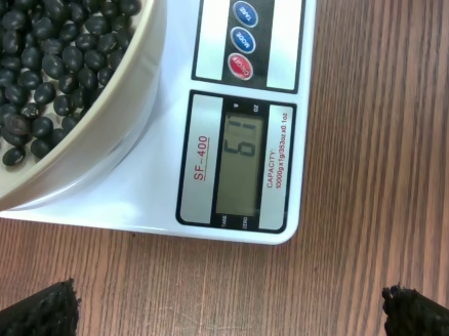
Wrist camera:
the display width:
20 mm.
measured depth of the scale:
165 mm.
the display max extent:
50 mm.
